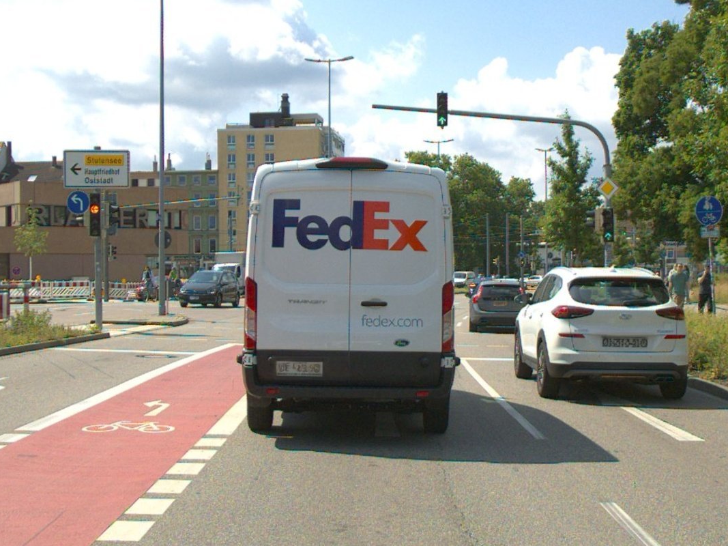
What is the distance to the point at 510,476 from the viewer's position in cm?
856

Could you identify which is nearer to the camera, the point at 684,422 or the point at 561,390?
the point at 684,422

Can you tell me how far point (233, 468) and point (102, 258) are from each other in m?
71.8

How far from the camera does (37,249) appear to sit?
6804 cm

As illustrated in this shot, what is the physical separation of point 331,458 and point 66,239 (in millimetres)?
70504

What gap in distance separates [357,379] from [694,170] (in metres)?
8.06

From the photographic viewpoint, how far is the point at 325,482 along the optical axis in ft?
27.1

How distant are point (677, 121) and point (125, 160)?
3773cm

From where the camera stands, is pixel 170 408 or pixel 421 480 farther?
pixel 170 408

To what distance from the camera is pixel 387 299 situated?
32.1ft

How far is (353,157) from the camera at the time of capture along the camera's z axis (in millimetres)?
9836

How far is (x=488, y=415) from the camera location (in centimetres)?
1228

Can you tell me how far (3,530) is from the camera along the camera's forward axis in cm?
658

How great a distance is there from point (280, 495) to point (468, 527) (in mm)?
1585

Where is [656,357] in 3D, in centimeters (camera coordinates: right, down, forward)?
(355, 97, 1330)

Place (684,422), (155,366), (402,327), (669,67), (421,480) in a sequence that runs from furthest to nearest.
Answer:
(669,67) → (155,366) → (684,422) → (402,327) → (421,480)

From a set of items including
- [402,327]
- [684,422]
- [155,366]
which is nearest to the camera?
[402,327]

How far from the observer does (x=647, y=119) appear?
64839mm

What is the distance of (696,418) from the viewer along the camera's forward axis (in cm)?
1209

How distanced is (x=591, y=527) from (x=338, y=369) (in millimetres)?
3435

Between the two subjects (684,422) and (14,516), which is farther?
(684,422)

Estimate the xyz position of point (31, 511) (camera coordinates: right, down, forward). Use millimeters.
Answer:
(-2103, 1439, 7011)

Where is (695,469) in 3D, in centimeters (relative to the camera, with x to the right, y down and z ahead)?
(268, 152, 887)
